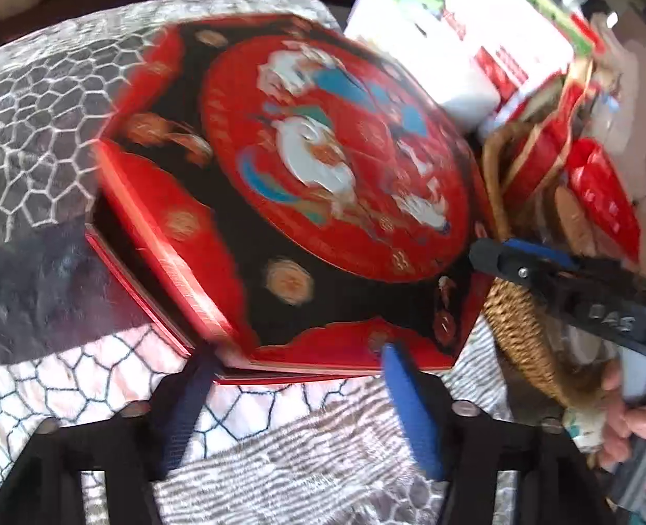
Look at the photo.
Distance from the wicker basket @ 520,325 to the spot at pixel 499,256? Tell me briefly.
About 10.6 cm, straight-line.
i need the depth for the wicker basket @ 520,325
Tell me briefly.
22.2 cm or so.
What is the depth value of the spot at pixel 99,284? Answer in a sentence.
Its depth is about 17.9 cm.
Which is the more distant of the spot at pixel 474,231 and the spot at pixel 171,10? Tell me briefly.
Probably the spot at pixel 171,10.
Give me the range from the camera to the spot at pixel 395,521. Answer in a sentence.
It's about 19.5 cm away.
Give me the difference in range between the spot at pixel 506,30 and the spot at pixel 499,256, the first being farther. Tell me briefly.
Roughly 8.9 cm farther from the camera.
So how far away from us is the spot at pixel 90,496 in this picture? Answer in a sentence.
It's about 12.8 cm away.
